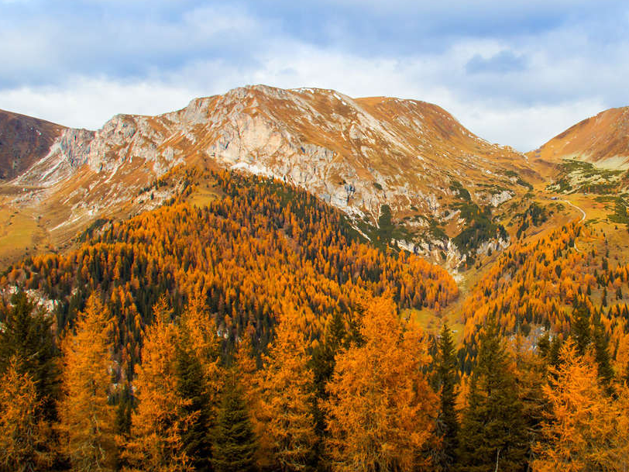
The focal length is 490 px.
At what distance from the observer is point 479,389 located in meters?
43.3

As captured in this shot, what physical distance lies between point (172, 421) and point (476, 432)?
25352 mm

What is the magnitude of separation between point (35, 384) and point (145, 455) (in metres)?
11.1

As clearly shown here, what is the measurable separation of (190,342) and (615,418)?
34551 mm

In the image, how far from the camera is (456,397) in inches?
1869

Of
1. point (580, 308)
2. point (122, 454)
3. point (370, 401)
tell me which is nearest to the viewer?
point (370, 401)

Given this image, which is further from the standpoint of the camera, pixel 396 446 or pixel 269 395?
pixel 269 395

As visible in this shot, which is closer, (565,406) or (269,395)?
(565,406)

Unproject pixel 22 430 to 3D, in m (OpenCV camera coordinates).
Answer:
(-21.95, 15.35, 42.69)

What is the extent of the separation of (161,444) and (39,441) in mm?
10259

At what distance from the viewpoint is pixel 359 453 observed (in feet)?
110

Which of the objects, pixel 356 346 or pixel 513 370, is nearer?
pixel 356 346

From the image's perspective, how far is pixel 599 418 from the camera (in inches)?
1257

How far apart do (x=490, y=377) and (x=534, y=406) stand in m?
4.40

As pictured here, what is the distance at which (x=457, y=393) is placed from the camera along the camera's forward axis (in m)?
49.3

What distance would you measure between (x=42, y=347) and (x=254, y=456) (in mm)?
21173

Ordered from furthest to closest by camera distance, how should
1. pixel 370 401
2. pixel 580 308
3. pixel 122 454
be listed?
1. pixel 580 308
2. pixel 122 454
3. pixel 370 401

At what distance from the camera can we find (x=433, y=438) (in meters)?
41.4

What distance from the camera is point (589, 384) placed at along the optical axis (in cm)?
3320

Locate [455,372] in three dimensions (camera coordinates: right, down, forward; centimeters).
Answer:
(1438, 1387, 4718)

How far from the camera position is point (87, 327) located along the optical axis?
4305 cm

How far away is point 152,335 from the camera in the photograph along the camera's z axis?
1676 inches

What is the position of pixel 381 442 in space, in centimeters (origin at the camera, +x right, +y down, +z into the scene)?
(478, 1415, 3276)
